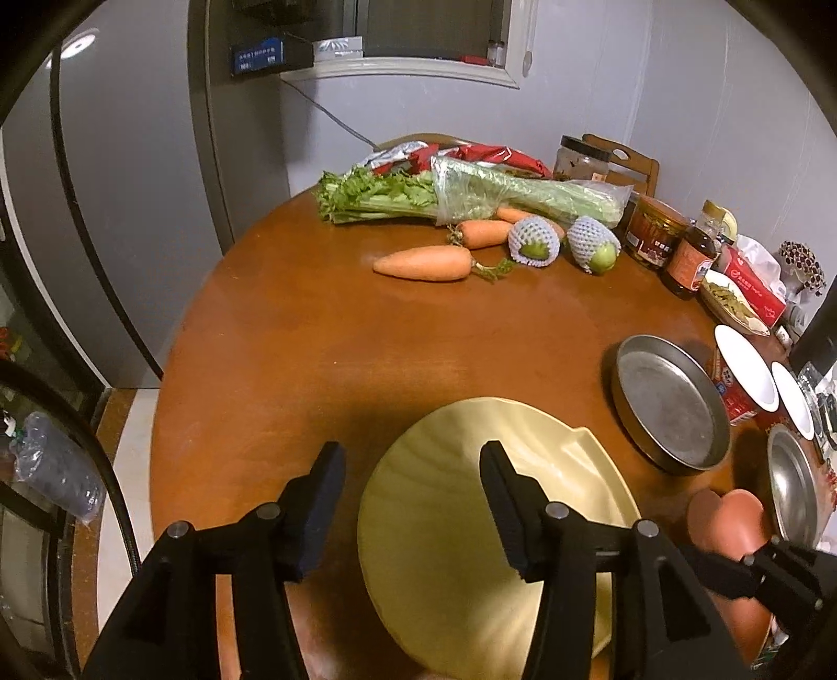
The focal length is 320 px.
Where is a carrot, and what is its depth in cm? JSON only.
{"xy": [431, 263], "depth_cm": 27.3}
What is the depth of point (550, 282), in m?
0.31
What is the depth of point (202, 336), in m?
0.23
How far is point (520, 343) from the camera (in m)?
0.25
